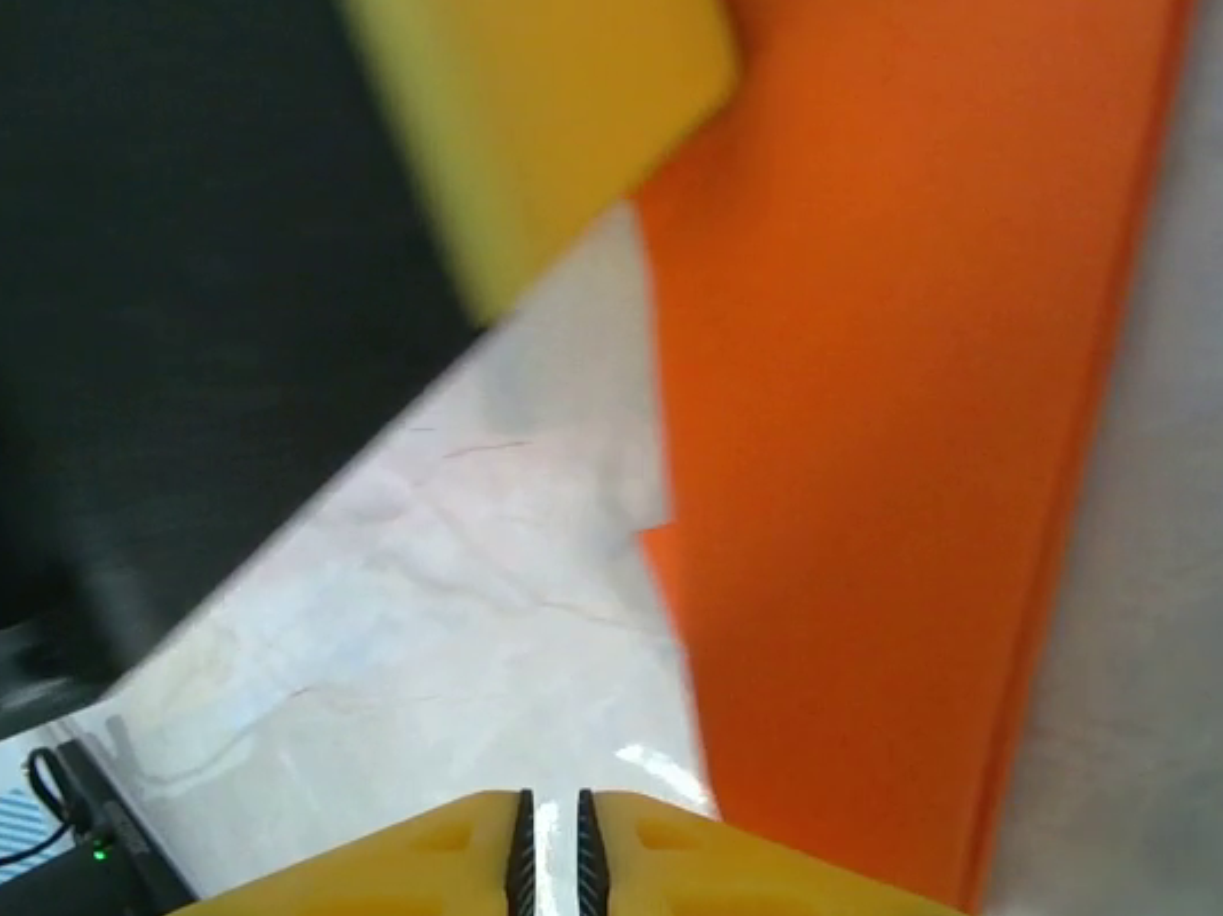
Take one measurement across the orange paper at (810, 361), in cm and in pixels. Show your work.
True size ≈ 4.2 cm
Edge pixels: (658, 325), (1089, 427)
Size in the image = √((1089 - 658)² + (427 - 325)²) = 443 px
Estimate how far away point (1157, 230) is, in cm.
6.2
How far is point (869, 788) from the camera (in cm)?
9.4
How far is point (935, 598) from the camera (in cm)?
8.2
